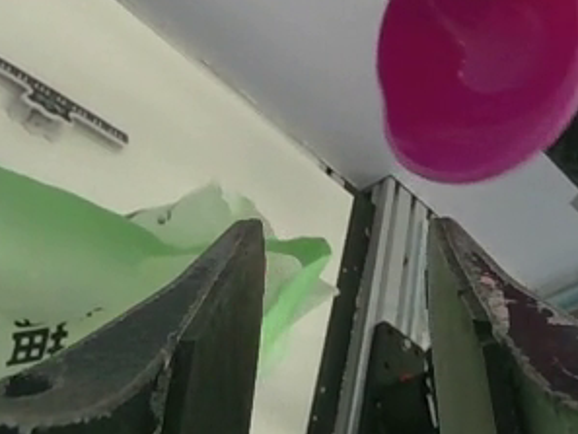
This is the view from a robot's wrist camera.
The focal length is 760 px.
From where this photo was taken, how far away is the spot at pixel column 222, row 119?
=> about 77.4cm
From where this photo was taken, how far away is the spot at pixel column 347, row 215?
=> about 84.5cm
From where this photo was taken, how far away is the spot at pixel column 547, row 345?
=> about 8.3cm
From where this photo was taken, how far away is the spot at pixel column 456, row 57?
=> about 19.8cm
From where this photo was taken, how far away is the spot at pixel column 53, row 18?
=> about 67.7cm
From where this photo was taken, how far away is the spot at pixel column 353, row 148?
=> about 91.7cm
